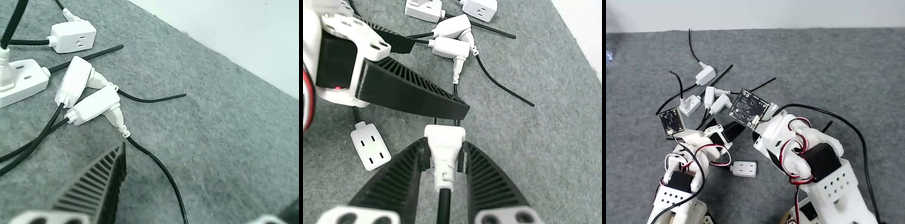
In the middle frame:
straight-line distance the flat white outlet socket seen at <370, 148> to the white two-prong plug seen at <443, 161> (cm):
14.8
straight-line distance pixel <418, 66> to pixel <428, 38> (cm):
4.7
straight-line distance pixel <364, 162> to pixel <362, 88> (cm):
14.3
straight-line distance pixel <413, 135> to pixel <412, 185> (cm):
18.8
foreground pick, the flat white outlet socket seen at <370, 148> vs the white two-prong plug seen at <443, 161>:
white two-prong plug
pixel <413, 135> camera range (cm):
27.7
